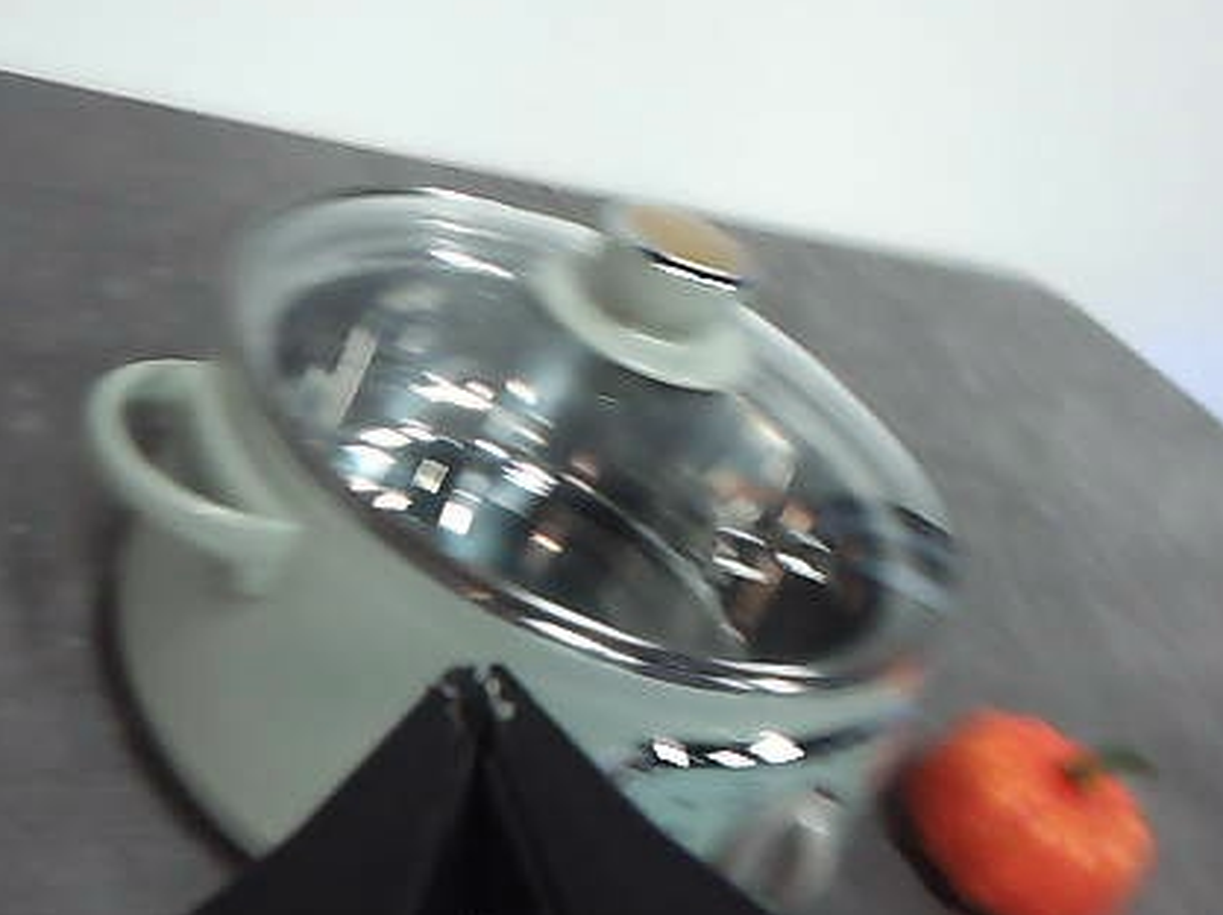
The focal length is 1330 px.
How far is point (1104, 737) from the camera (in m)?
0.620
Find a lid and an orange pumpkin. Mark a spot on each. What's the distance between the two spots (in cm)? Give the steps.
Lid: at (699, 526), depth: about 49.6 cm
Orange pumpkin: at (1025, 819), depth: about 46.7 cm
Offset in the image plane: about 14.8 cm
Depth offset = 49.6 - 46.7 = 2.9 cm
Straight-line distance = sqrt(offset in the image plane^2 + depth offset^2) = sqrt(14.8^2 + 2.9^2) = 15.1 cm
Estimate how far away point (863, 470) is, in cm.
46.2
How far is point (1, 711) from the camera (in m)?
0.405
